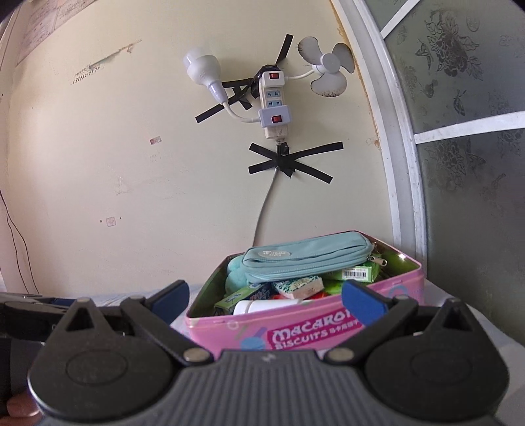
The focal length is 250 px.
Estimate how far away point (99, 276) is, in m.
0.633
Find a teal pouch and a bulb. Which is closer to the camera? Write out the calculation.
Teal pouch: at (320, 255), depth ≈ 39.4 cm
Bulb: at (203, 67), depth ≈ 45.4 cm
Comparison: 39.4 < 45.4
Closer: teal pouch
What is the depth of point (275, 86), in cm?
48.2
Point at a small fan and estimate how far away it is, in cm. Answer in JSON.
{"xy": [330, 85], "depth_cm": 40.0}
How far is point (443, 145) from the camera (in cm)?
37.6
